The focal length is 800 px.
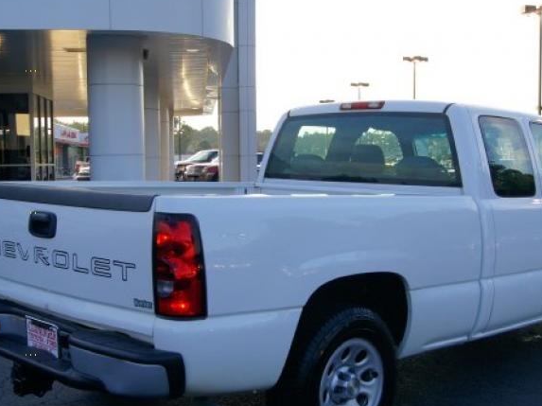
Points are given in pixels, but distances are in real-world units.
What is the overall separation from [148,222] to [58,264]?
0.80m

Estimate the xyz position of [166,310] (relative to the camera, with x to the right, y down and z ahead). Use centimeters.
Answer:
(-46, 48, 356)

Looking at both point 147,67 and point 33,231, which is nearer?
point 33,231

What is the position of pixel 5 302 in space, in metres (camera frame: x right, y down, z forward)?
(-1.50, 0.56, 4.61)

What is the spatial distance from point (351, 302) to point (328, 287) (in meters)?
0.24

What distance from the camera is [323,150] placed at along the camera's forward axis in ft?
19.3

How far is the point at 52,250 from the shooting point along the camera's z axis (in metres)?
4.16

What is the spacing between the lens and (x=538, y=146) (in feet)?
19.1

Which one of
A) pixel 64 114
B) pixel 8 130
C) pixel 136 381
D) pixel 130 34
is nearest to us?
pixel 136 381

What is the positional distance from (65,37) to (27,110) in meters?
10.3

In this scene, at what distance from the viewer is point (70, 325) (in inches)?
159

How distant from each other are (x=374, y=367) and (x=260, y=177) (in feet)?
7.47

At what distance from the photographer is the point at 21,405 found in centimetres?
528

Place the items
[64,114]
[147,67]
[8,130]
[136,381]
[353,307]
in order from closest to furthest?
[136,381] → [353,307] → [147,67] → [8,130] → [64,114]

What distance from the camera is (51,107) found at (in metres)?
29.3

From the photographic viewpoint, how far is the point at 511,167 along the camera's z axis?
5436 millimetres

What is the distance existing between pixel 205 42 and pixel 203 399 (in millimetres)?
13365

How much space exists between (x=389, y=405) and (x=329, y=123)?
2.26 m

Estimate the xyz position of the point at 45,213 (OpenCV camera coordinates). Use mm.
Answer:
(-1153, 56, 4207)

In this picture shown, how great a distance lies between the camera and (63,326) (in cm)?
395

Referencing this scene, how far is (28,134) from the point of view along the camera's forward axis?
26138mm

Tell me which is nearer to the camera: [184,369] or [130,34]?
[184,369]

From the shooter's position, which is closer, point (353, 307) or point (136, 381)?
point (136, 381)
